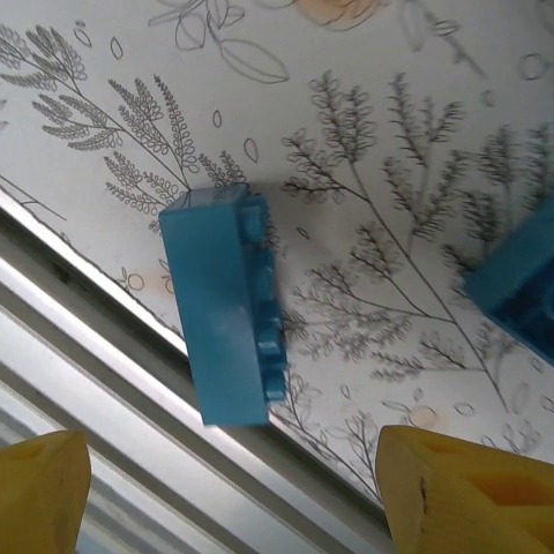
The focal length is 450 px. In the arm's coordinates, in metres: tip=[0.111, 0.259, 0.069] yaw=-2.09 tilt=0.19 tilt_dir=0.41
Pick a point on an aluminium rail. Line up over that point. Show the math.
Aluminium rail: at (17, 312)
Going straight down, the gripper lands at: (248, 372)
Gap right in the image ≈ -0.089 m
Gap up in the image ≈ 0.000 m
Image right, in the arm's axes = (cos(yaw), sin(yaw)) = (cos(-2.09), sin(-2.09)) = (-0.496, -0.868)
Image up, in the arm's axes = (-sin(yaw), cos(yaw)) = (0.868, -0.496)
Move = gap right · image right + gap up · image up = -0.089 · (-0.496, -0.868) + 0.000 · (0.868, -0.496) = (0.044, 0.077) m
Goal = tip + move = (0.111, 0.259) + (0.044, 0.077) = (0.155, 0.336) m
Length of the move = √(0.044² + 0.077²) = 0.089 m
Lined up to begin with (within 0.02 m)? 0.089 ≥ 0.02, so no
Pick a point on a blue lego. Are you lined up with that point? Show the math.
Blue lego: at (225, 306)
Going straight down, the gripper lands at: (248, 372)
Gap right in the image ≈ -0.005 m
Gap up in the image ≈ 0.019 m
Image right, in the arm's axes = (cos(yaw), sin(yaw)) = (cos(-2.09), sin(-2.09)) = (-0.496, -0.868)
Image up, in the arm's axes = (-sin(yaw), cos(yaw)) = (0.868, -0.496)
Move = gap right · image right + gap up · image up = -0.005 · (-0.496, -0.868) + 0.019 · (0.868, -0.496) = (0.019, -0.005) m
Goal = tip + move = (0.111, 0.259) + (0.019, -0.005) = (0.130, 0.254) m
Length of the move = √(0.019² + (-0.005)²) = 0.01965 m
Lined up (within 0.02 m)? 0.01965 < 0.02, so yes
